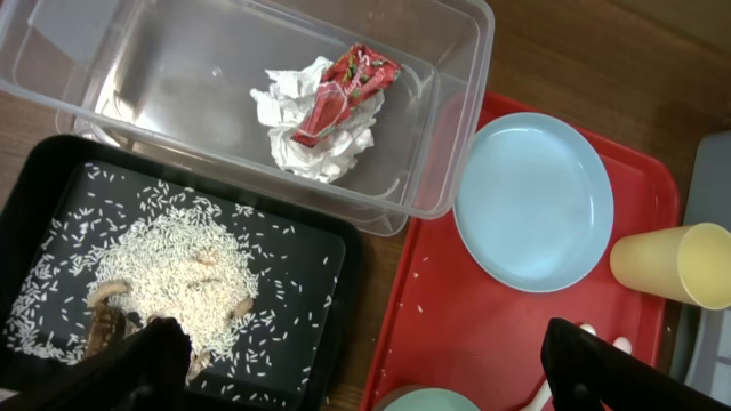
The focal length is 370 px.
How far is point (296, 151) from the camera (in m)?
0.305
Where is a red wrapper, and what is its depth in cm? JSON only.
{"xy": [363, 72], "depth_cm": 34.6}
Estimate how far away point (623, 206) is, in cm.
41.9
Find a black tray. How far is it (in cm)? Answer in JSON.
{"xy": [72, 164], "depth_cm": 31.0}
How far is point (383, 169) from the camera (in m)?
0.365
